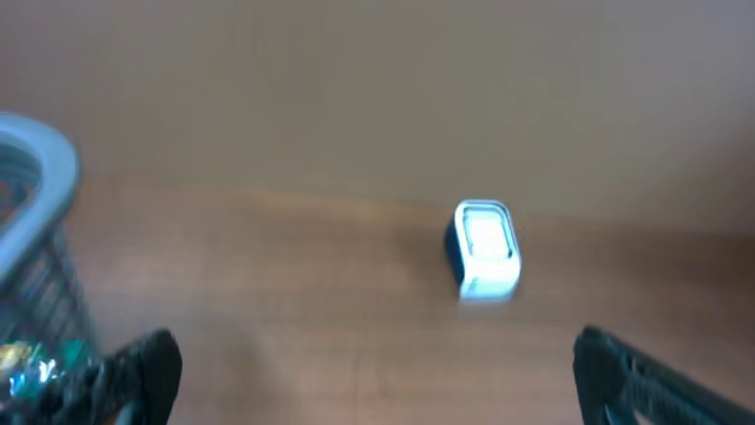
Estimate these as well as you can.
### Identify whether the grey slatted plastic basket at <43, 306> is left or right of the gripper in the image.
Left

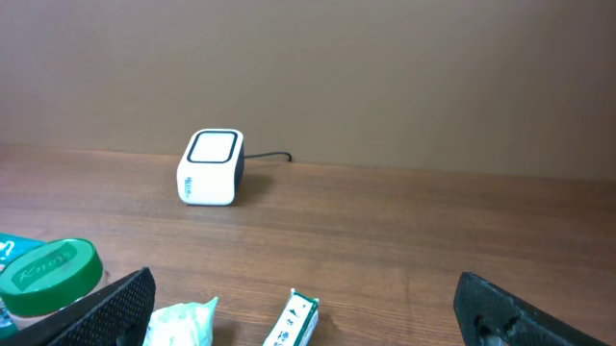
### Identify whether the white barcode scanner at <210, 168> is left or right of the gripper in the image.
Left

